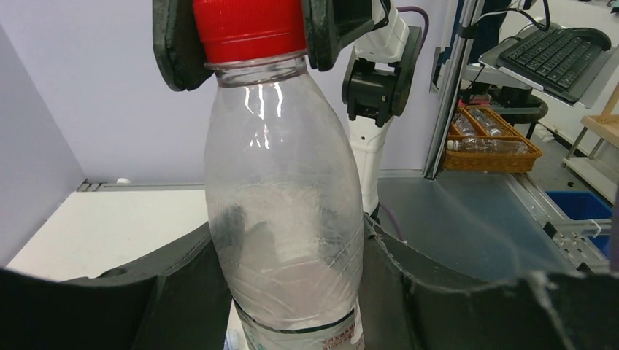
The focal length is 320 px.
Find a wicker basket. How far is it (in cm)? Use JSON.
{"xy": [460, 160], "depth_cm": 91.6}
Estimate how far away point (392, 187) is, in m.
0.892
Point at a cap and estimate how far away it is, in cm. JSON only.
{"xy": [250, 29], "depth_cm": 7.8}
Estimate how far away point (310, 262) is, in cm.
9.7
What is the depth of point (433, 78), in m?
0.803
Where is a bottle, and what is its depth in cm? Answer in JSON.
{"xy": [282, 185], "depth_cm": 9.0}
